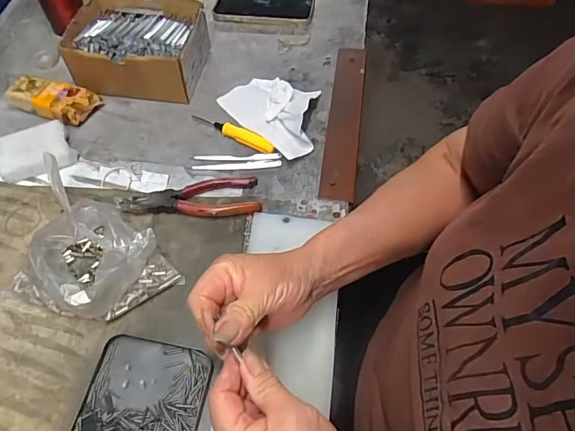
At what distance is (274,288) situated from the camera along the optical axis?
1.003 feet

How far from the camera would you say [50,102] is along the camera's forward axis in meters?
0.527

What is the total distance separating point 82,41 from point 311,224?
370 millimetres

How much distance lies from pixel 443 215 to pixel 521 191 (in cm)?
11.2

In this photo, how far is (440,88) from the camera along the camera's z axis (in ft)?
4.632

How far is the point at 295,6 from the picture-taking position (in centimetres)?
66.1

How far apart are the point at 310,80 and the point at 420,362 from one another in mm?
402

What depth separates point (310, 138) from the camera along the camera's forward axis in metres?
0.533

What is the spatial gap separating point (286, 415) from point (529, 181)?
19.7 centimetres

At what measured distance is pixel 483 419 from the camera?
238 millimetres

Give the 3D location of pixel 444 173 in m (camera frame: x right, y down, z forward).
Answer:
(0.131, -0.035, 0.383)

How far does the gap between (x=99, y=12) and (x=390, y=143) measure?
908mm

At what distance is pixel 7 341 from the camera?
0.389m

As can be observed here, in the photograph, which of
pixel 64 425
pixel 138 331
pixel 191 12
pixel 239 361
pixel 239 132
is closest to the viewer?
pixel 239 361

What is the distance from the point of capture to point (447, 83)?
1.417 meters

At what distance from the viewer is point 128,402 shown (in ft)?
1.185

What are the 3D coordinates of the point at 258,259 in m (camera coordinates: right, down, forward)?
(-0.022, 0.033, 0.325)

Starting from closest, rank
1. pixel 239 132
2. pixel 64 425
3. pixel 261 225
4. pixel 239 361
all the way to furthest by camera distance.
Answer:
pixel 239 361 < pixel 64 425 < pixel 261 225 < pixel 239 132

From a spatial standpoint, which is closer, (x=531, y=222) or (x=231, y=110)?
(x=531, y=222)

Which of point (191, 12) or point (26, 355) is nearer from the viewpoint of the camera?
point (26, 355)

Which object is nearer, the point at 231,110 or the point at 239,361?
the point at 239,361

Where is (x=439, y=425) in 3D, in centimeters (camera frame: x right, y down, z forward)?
(9.1, 12.7, 26.6)

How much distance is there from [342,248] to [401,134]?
1.046 metres
